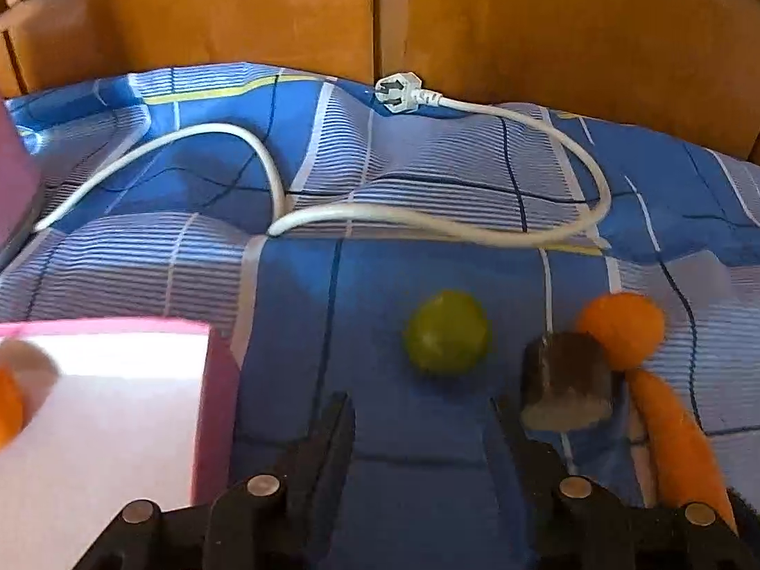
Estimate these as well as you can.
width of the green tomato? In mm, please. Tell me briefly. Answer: My estimate is 32 mm.
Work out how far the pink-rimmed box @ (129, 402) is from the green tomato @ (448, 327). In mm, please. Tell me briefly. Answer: My estimate is 131 mm.
